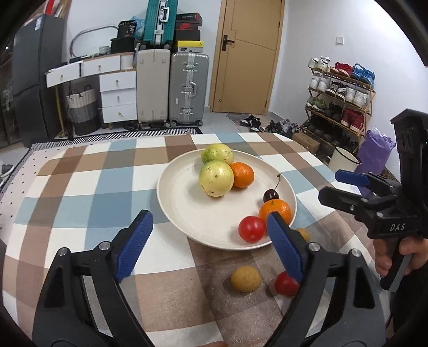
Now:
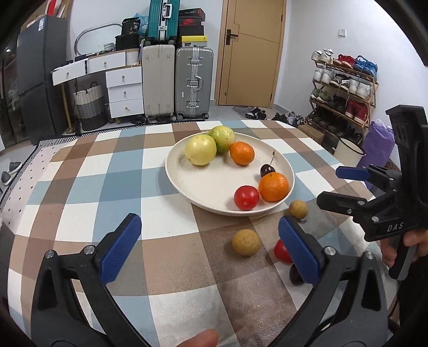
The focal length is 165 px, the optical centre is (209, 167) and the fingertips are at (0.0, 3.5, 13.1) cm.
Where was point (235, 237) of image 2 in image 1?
[236, 276]
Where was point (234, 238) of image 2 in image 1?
[235, 276]
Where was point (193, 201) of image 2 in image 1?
[189, 234]
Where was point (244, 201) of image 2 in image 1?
[248, 235]
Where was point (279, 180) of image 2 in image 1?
[282, 209]
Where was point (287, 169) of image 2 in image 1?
[288, 193]
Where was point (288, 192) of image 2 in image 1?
[291, 220]
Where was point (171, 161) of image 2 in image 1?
[163, 183]
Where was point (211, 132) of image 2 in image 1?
[208, 150]
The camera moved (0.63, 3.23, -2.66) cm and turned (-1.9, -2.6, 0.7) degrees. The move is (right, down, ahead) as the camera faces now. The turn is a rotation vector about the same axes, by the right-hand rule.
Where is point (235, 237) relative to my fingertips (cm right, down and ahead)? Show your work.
In image 1: (236, 276)
Lens distortion: too large to triangulate
Estimated depth: about 18.6 cm
Right of the camera: about 3.2 cm
Down from the camera: about 8.5 cm
From the fingertips = (right, down, depth) - fingertips = (3.2, 8.5, 18.6) - (0.0, 3.5, 13.1) = (3.2, 5.0, 5.5) cm
Between the fingers? no
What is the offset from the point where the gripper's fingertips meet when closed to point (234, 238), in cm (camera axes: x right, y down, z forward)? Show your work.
In image 1: (235, 276)
Lens distortion: too large to triangulate
Estimated depth: about 18.7 cm
Right of the camera: about 3.1 cm
Down from the camera: about 8.6 cm
From the fingertips = (right, down, depth) - fingertips = (3.1, 8.6, 18.7) - (0.0, 3.5, 13.1) = (3.1, 5.1, 5.6) cm
Between the fingers? no
